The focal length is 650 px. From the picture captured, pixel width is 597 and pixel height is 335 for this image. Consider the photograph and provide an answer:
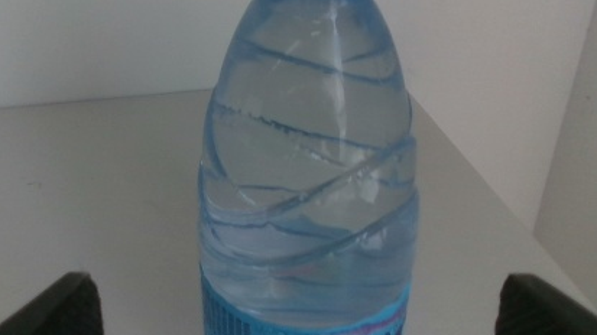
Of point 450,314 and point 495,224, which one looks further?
point 495,224

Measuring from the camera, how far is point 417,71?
45.0cm

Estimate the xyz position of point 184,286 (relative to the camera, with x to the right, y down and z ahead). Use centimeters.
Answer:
(-4.9, 5.1, 27.8)

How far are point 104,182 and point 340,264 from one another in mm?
191

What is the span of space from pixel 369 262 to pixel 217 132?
0.06m

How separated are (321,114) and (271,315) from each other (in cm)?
5.7

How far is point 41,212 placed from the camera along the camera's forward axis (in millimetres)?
310

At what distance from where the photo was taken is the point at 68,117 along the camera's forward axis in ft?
1.25

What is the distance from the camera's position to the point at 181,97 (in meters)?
0.41

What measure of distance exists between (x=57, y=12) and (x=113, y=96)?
0.216 ft

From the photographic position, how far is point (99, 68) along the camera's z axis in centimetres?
40.3

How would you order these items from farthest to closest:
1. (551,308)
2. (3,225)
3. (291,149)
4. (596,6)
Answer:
(596,6), (3,225), (291,149), (551,308)

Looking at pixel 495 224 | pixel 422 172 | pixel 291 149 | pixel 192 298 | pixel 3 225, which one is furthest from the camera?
pixel 422 172

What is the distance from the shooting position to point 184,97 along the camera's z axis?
16.23 inches

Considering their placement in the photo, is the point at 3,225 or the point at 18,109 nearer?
the point at 3,225

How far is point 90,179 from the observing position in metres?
0.34

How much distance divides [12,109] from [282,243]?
0.27 metres

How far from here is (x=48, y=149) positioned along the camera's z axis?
35.5 cm

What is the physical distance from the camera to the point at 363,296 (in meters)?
0.18

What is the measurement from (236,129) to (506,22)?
31.9 centimetres

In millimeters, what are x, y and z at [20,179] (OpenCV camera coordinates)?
(-143, 6, 331)

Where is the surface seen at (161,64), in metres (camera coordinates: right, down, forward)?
(-0.088, -0.066, 0.412)

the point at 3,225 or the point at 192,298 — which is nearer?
the point at 192,298
